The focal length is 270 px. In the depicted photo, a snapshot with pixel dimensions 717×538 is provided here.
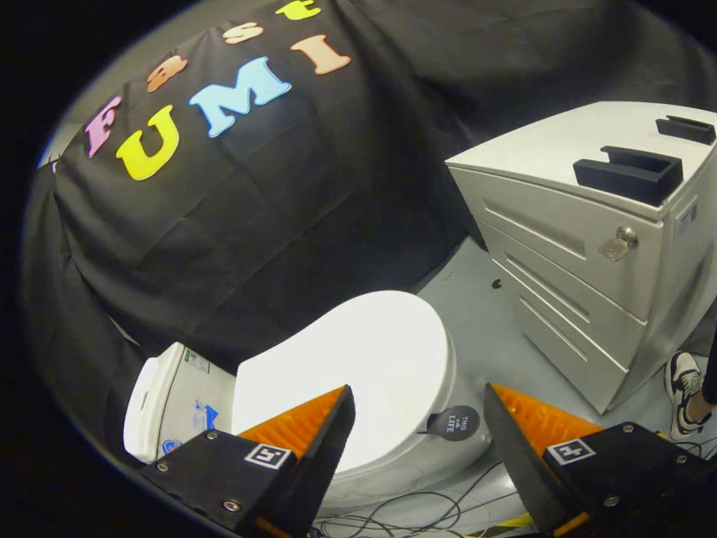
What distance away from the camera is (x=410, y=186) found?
1.085 m

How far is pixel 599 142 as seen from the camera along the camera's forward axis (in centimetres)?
17.1

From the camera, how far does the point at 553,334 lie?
0.372 m

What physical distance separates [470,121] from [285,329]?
1.202 m

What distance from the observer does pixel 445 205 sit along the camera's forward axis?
1.155 m

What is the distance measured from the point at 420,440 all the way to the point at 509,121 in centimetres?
95.5

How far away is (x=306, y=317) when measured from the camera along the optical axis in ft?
3.728

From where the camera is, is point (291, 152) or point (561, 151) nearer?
point (561, 151)

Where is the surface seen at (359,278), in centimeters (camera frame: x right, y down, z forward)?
(0.2, 4.6, 115.2)

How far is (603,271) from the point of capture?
164mm

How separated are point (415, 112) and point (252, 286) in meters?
1.033

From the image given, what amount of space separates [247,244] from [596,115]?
1.097 meters

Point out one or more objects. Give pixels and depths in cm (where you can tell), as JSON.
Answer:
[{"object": "cistern", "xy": [169, 397]}, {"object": "white drawer cabinet", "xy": [598, 240], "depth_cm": 15.3}, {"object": "small dark round tag", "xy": [457, 422], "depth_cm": 17.9}]

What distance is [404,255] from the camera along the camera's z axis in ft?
3.874

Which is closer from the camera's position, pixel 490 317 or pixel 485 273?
pixel 490 317

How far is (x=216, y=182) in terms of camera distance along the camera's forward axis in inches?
34.96

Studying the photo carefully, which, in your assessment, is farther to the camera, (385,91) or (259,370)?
(385,91)

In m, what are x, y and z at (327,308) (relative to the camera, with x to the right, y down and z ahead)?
(-0.136, 0.191, 1.153)
